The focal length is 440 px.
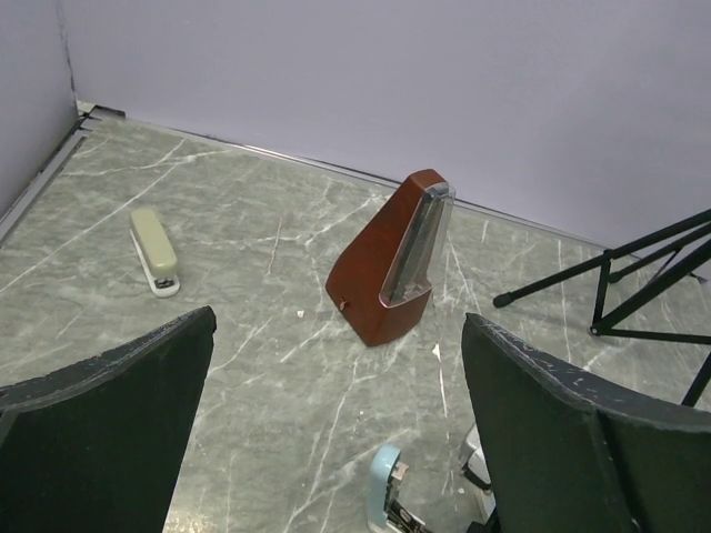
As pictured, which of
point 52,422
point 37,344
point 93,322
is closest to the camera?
point 52,422

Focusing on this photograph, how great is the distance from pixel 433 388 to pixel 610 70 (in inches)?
19.70

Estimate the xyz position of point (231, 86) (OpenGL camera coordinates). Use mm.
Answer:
(-178, 266, -628)

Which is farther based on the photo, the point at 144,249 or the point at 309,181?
the point at 309,181

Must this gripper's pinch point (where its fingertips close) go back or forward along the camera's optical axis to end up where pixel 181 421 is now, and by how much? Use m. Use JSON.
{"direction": "back", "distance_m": 0.027}

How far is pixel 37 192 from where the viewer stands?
0.515 m

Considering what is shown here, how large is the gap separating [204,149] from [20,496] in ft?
2.118

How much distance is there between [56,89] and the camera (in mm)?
581

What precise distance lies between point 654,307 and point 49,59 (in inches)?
39.26

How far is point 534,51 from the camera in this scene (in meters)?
0.584

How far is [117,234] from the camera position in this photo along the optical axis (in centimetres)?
50.9

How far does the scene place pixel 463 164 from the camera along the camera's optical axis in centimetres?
72.5

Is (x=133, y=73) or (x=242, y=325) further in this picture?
(x=133, y=73)

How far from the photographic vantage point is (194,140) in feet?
2.155

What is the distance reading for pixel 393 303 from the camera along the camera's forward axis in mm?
482

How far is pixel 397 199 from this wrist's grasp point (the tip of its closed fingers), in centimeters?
29.7

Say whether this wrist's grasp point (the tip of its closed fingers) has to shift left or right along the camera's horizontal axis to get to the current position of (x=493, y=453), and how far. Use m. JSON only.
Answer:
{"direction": "right", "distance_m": 0.042}

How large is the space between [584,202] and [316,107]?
0.502 meters

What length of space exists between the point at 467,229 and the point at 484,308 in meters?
0.161

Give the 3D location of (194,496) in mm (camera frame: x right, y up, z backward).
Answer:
(-136, -195, -369)

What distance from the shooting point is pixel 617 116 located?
64.9cm

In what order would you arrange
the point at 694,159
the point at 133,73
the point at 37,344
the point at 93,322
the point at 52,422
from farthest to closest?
the point at 694,159 → the point at 133,73 → the point at 93,322 → the point at 37,344 → the point at 52,422

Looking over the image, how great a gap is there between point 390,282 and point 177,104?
44.1 centimetres

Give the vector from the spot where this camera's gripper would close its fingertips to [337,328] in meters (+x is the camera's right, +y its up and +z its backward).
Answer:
(-0.014, -0.053, -0.373)

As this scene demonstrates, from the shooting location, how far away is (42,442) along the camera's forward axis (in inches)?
2.72

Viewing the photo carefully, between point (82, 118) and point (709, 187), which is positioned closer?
point (82, 118)

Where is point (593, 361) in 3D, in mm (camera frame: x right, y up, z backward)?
(345, -133, -620)
